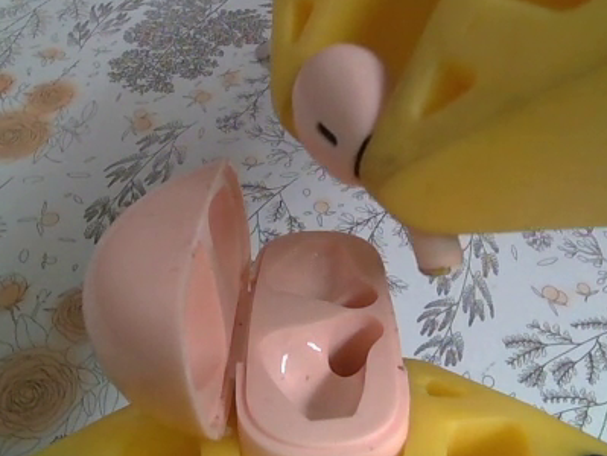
Input: I need to know: is the surface at column 371, row 391 nearer the camera than the surface at column 88, row 148 is? Write 1 for yes and 0 for no.
Output: 1
Input: Quick one: depth of the surface at column 38, row 20 (millimeters)?
Output: The depth is 444 millimetres.
Input: At what distance from the camera does the surface at column 300, row 362 appear (millimeters)?
Output: Depth: 78 millimetres.
